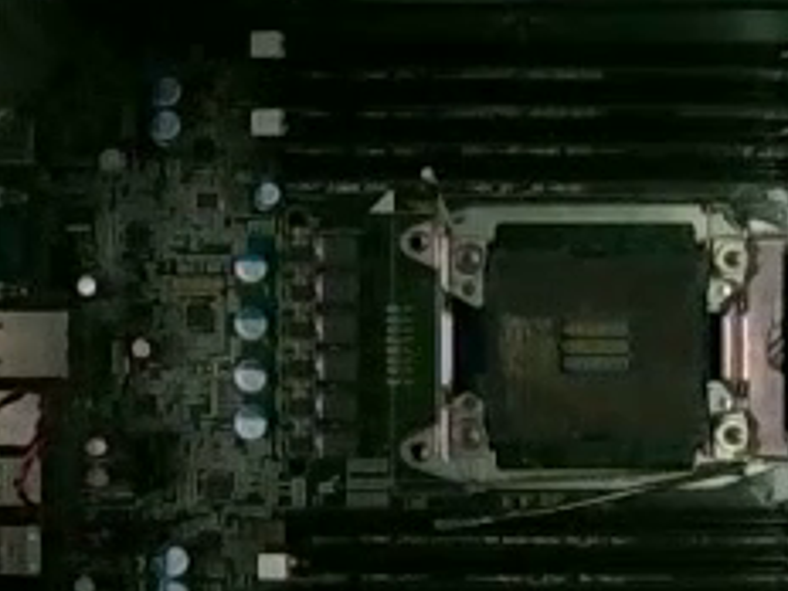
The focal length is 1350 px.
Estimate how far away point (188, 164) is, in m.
0.363
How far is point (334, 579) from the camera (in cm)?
35.8
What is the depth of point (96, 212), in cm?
36.4
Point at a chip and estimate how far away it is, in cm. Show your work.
Position in the image: (589, 341)
Opposite edges: (585, 225), (585, 467)
Apparent span = 467 - 225 = 242 px
Physical span ~ 6.4 cm
Depth = focal length * physical span / apparent span = 1350 * 6.4 / 242 = 35.7 cm
